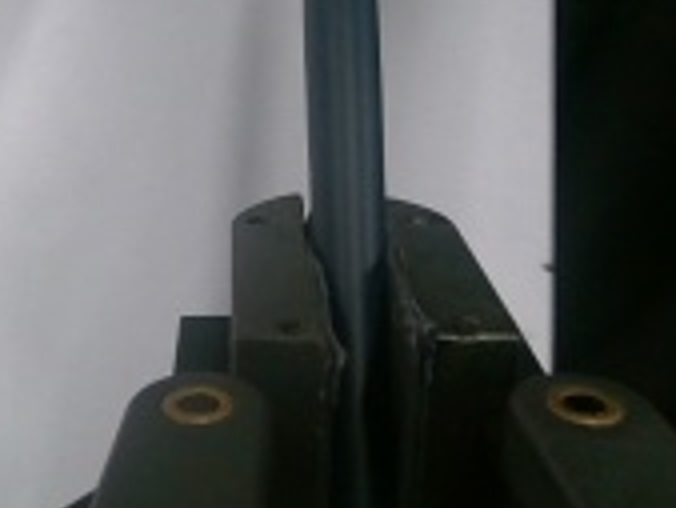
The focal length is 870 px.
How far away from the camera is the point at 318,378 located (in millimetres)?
79

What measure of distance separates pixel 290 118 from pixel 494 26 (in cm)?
7.2

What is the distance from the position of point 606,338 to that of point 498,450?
13.8 centimetres

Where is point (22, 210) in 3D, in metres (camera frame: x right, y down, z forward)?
(-0.056, -0.008, 0.148)

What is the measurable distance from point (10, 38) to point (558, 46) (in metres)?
0.146

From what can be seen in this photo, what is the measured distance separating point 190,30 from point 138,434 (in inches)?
4.96

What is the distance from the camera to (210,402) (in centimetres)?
7.5

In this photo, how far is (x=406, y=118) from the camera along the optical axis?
0.202 metres

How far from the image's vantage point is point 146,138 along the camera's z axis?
16.5 cm

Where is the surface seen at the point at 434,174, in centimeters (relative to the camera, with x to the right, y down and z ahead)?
(2.1, -1.8, 20.1)

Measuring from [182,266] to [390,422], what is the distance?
8.1 centimetres

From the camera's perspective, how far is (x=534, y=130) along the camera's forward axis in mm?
224

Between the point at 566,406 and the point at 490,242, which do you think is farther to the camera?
the point at 490,242

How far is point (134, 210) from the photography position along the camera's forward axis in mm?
159

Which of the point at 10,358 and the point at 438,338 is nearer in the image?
the point at 438,338

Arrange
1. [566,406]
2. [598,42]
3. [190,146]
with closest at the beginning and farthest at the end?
1. [566,406]
2. [190,146]
3. [598,42]

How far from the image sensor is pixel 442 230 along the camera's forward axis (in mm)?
101

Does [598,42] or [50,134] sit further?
[598,42]

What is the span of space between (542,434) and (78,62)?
0.405 ft

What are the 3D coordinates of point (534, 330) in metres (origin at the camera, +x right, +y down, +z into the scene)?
(0.044, 0.017, 0.203)

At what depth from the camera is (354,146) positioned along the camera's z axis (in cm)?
9.6

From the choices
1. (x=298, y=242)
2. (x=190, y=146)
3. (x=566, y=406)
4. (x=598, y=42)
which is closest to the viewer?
(x=566, y=406)

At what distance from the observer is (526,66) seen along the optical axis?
0.754ft
